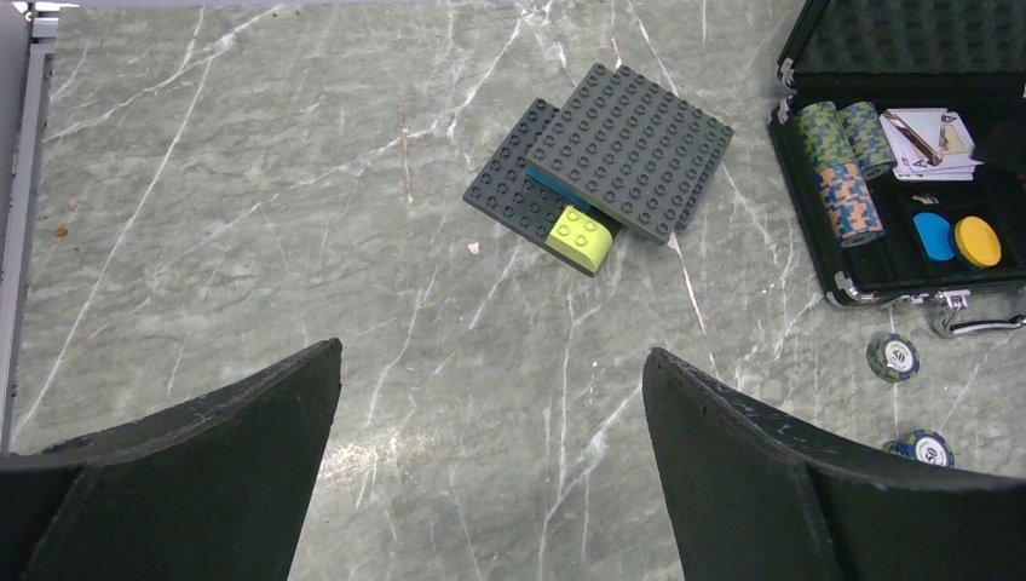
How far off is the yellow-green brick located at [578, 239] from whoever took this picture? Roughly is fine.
42 centimeters
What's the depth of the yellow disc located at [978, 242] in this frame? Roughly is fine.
49 centimeters
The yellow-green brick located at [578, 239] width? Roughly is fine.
5 centimeters
